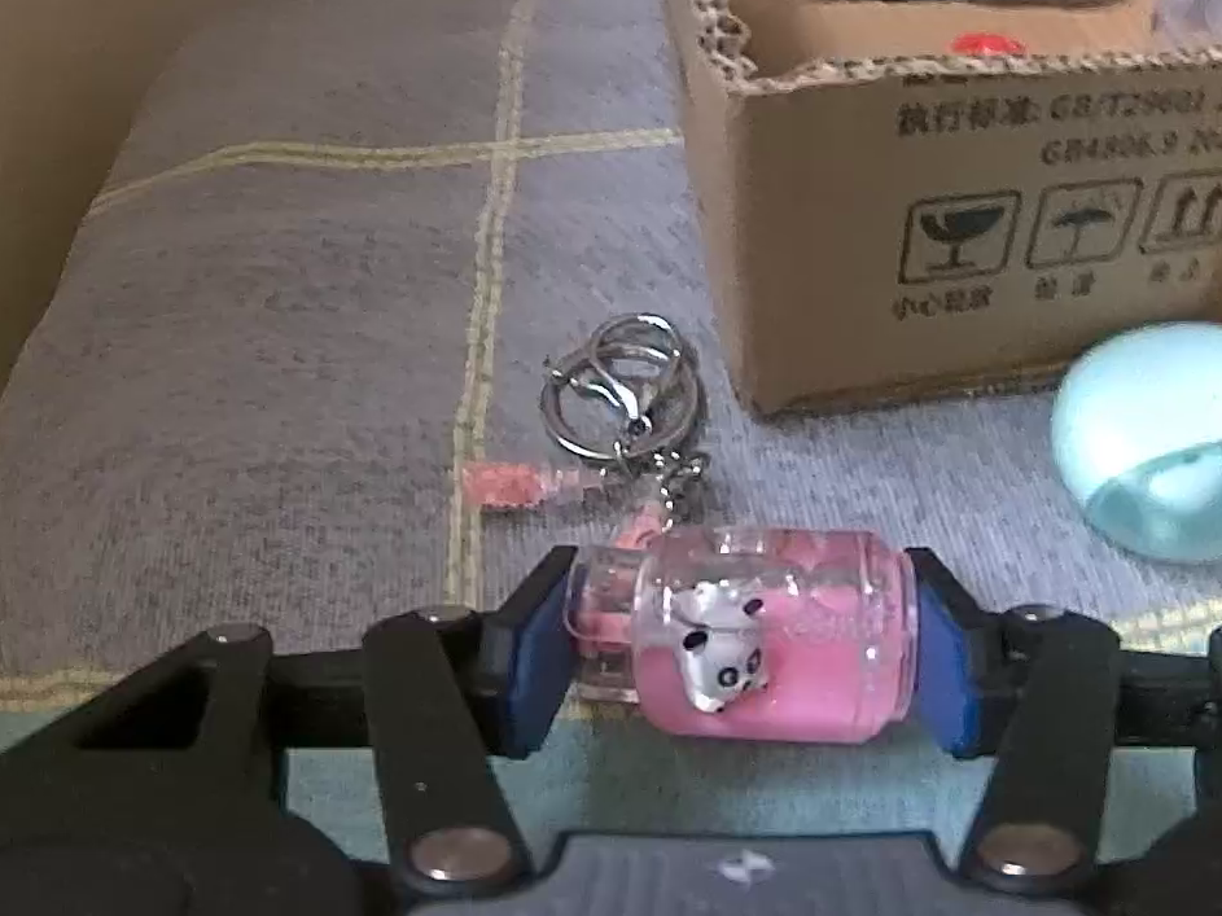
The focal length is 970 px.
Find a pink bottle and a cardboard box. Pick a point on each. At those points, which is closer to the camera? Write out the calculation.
Pink bottle: pixel (723, 631), depth ≈ 12.7 cm
Cardboard box: pixel (918, 222), depth ≈ 15.6 cm
Comparison: 12.7 < 15.6
Closer: pink bottle
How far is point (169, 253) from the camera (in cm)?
22.0
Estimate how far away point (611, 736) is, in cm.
14.9
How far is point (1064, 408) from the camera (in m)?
0.173
